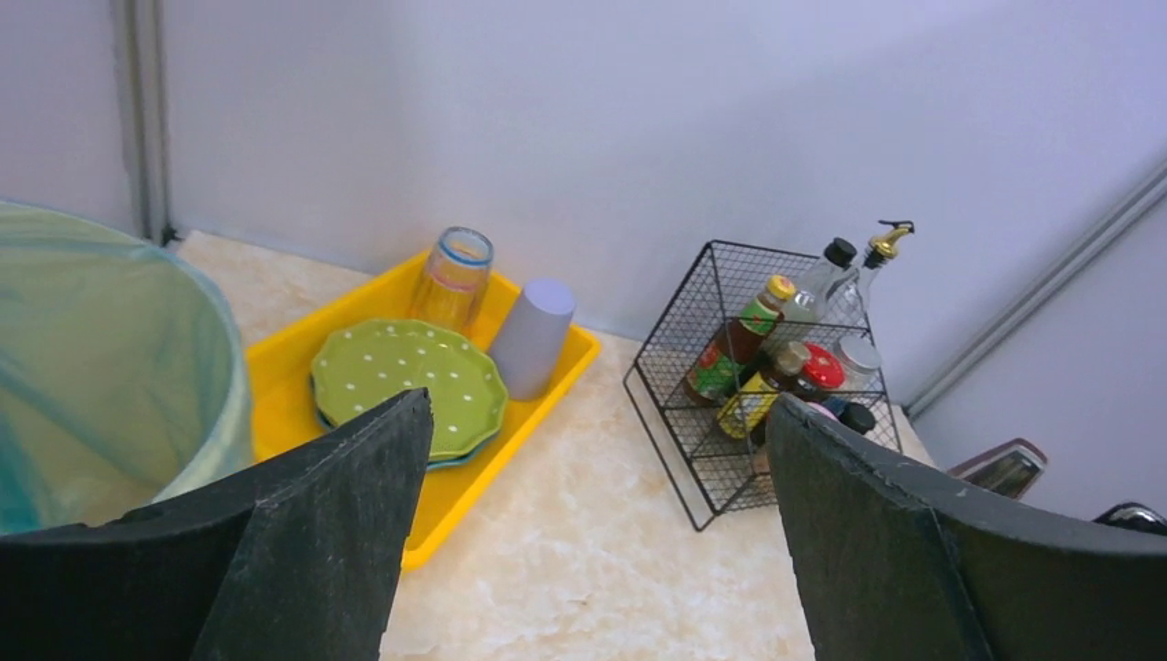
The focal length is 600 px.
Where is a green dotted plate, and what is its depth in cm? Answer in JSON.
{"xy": [387, 357], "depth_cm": 62.9}
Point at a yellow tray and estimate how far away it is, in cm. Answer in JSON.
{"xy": [285, 426], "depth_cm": 55.3}
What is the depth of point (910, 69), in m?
0.682
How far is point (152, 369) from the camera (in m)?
0.377
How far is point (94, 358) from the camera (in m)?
0.370
